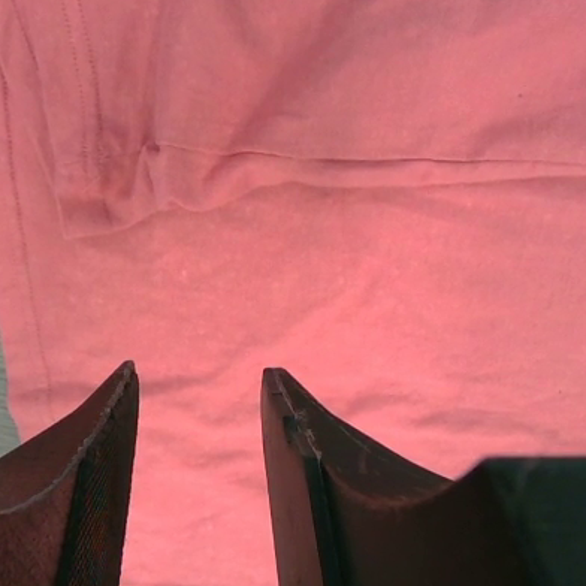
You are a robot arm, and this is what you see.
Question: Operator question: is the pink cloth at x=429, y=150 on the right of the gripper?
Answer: Yes.

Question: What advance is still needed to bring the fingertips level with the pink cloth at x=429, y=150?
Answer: 10.6 cm.

